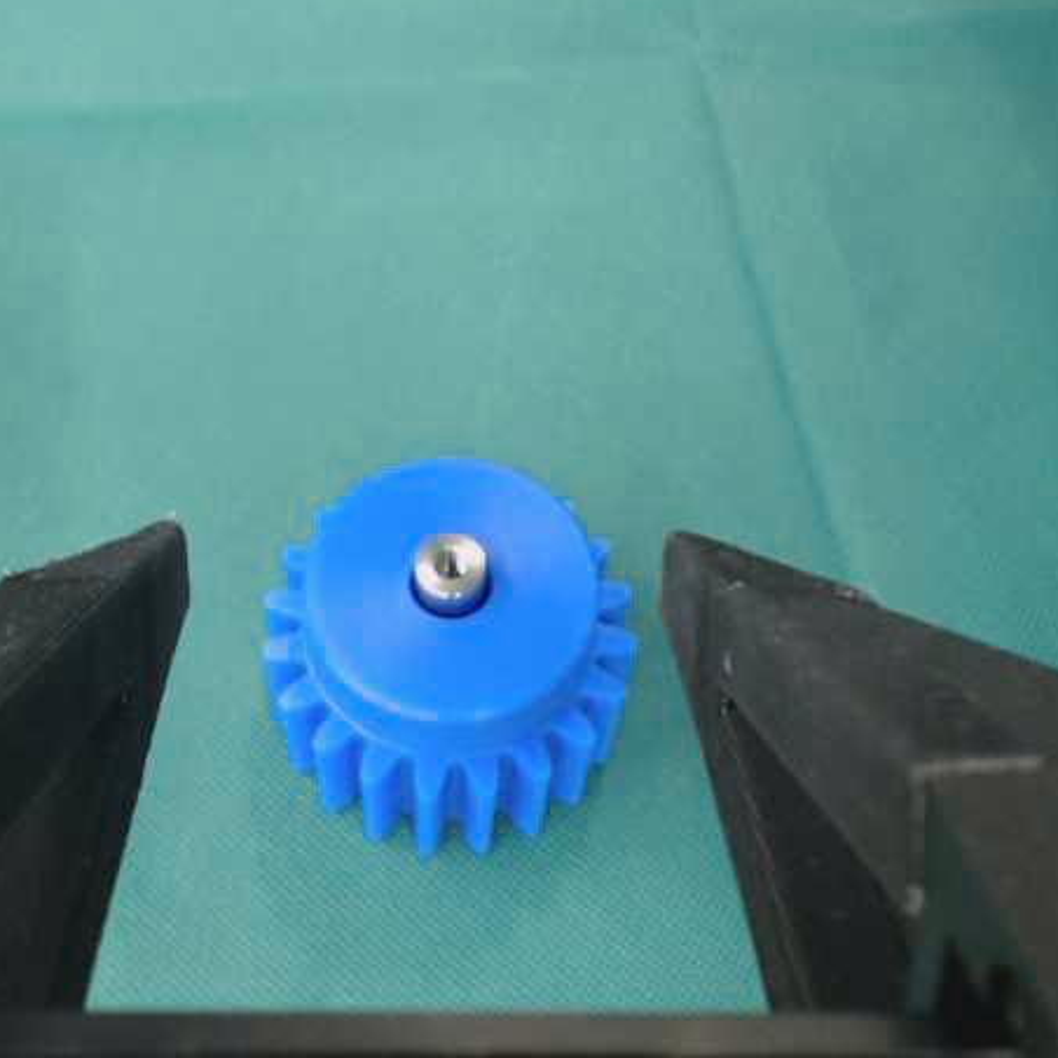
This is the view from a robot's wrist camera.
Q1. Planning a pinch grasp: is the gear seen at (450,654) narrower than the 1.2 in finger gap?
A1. No

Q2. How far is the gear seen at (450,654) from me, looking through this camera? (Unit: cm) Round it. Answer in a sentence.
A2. The gear seen at (450,654) has a depth from the camera of 24 cm.

